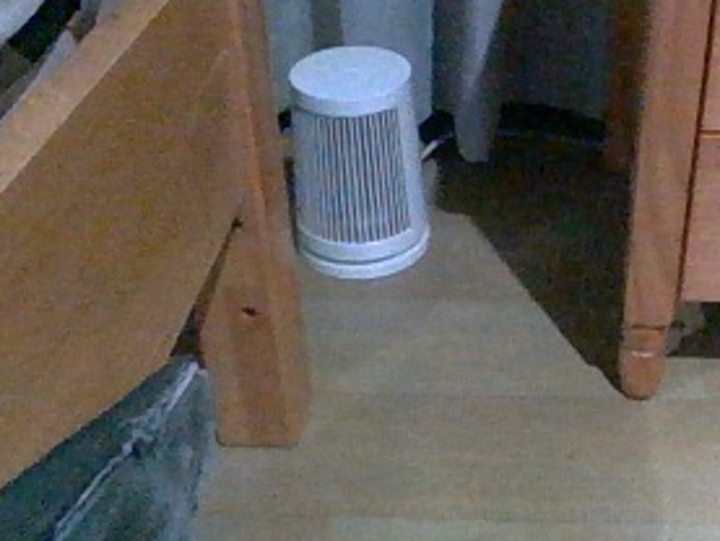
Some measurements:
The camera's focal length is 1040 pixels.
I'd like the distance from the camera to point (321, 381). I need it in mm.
It's roughly 892 millimetres from the lens.
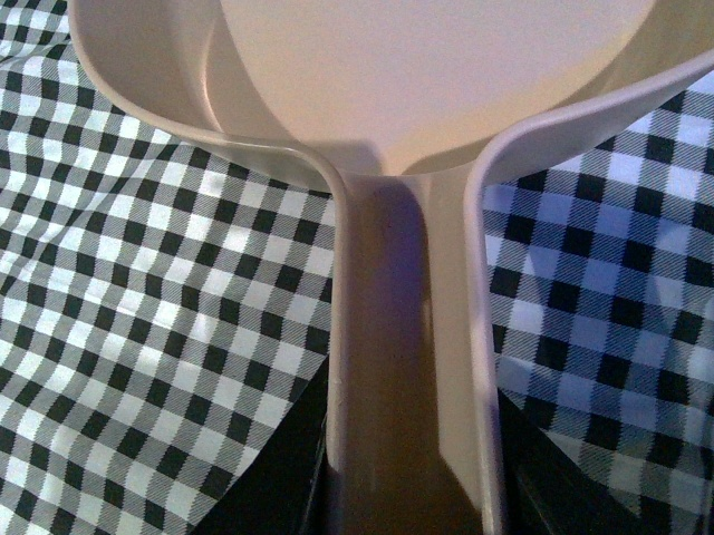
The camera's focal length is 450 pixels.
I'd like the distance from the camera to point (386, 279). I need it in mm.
It's roughly 97 millimetres from the lens.
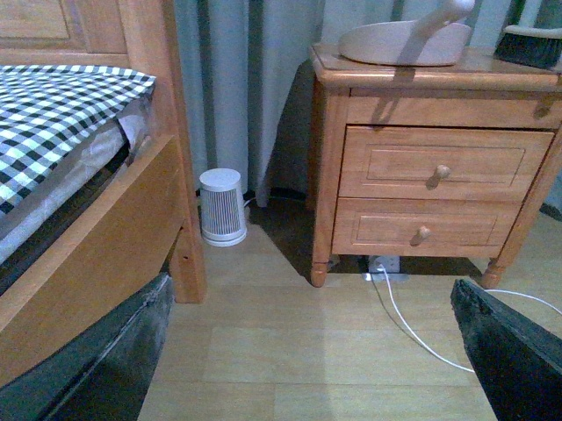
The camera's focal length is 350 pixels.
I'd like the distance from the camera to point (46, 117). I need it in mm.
It's roughly 338 millimetres from the lens.
